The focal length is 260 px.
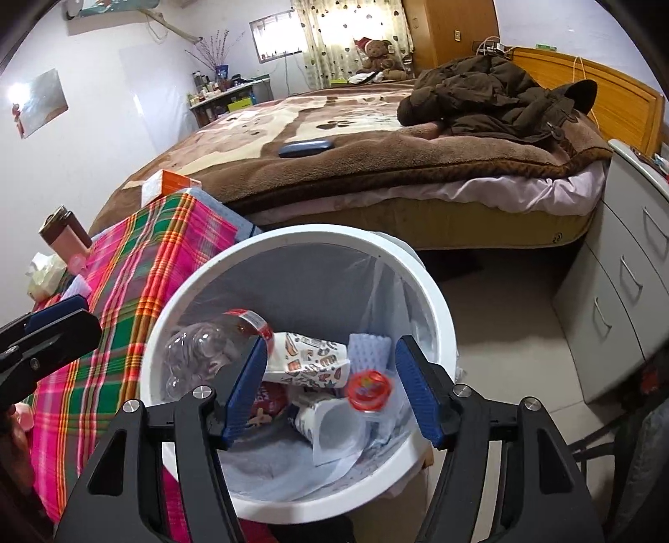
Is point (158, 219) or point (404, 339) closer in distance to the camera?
point (404, 339)

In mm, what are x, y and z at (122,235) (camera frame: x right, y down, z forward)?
(-384, -79, 366)

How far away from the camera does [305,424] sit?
0.20 meters

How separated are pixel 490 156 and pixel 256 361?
0.56 metres

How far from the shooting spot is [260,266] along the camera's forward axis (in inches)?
9.87

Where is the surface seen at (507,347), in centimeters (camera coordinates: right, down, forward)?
(49.8, 19.3, 56.8)

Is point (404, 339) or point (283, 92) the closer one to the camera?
point (404, 339)

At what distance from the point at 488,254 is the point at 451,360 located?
84.7 cm

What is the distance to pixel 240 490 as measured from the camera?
11.2 centimetres

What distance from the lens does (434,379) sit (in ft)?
0.27

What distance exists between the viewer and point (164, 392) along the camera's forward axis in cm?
16.2

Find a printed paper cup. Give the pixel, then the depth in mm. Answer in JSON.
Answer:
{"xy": [310, 359], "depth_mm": 214}

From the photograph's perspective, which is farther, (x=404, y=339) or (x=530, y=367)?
(x=530, y=367)

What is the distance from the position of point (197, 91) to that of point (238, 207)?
8.002ft

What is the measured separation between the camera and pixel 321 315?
10.65 inches

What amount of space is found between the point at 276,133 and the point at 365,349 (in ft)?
2.67

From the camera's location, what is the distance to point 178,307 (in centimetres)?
20.9

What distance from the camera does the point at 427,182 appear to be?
45.0cm
